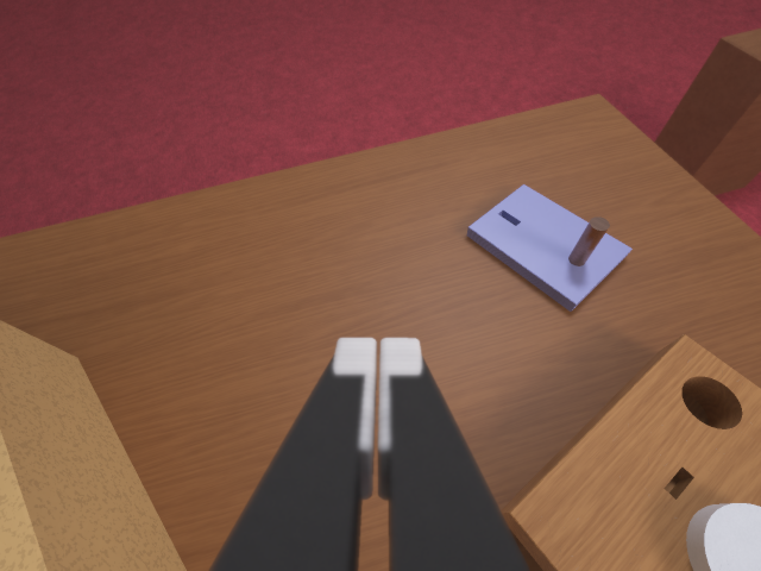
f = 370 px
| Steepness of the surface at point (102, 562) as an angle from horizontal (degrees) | 90° |
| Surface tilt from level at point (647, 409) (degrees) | 0° |
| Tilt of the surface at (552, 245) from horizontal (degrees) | 0° |
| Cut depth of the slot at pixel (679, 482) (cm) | 1 cm |
